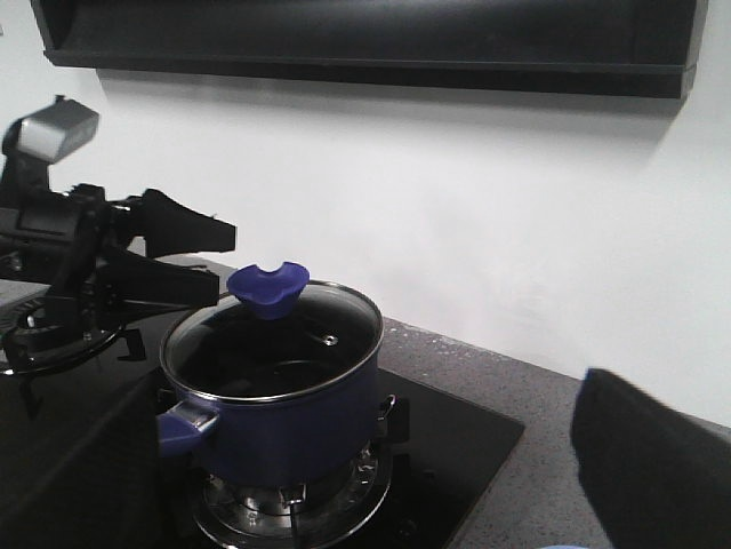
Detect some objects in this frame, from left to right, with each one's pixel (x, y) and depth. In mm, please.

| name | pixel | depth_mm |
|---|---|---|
| blue cooking pot | [290, 399] | 362 |
| black range hood | [644, 48] | 379 |

